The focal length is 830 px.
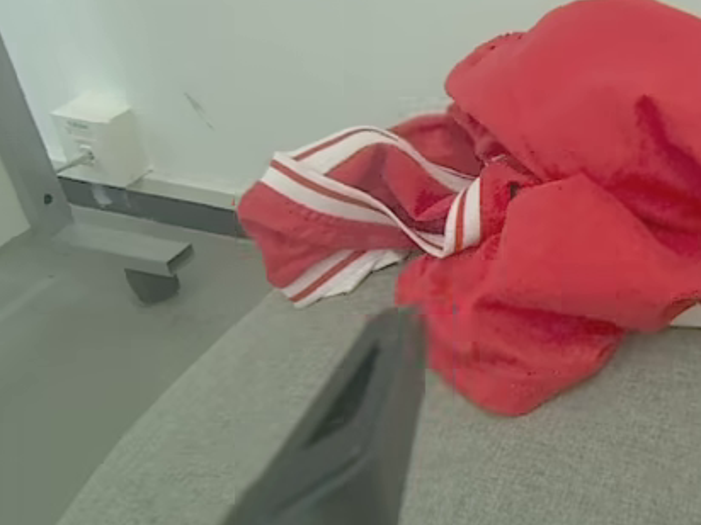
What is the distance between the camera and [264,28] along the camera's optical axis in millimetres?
914

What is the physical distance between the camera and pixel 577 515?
10.19 inches

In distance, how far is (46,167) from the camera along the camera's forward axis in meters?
1.002

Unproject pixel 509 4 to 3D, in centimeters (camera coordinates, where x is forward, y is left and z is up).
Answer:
(75.4, -14.5, 23.9)

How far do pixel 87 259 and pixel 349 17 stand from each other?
0.441 metres

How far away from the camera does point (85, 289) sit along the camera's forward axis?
1.075 m

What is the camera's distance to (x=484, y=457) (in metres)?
0.288

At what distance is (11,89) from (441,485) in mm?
811

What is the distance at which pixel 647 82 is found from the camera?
1.005 ft

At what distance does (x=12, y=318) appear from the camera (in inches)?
41.35

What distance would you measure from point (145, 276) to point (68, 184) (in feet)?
0.709

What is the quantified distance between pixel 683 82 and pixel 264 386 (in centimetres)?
20.9

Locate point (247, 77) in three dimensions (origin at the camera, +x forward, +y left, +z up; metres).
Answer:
(0.961, 0.106, 0.202)

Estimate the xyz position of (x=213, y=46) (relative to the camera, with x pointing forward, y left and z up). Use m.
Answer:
(0.964, 0.141, 0.234)

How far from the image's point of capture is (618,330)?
0.296 meters

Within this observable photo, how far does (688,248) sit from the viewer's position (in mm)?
309

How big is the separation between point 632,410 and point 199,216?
86.7 cm

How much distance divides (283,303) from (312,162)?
0.071 metres

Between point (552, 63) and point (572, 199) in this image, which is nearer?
point (572, 199)
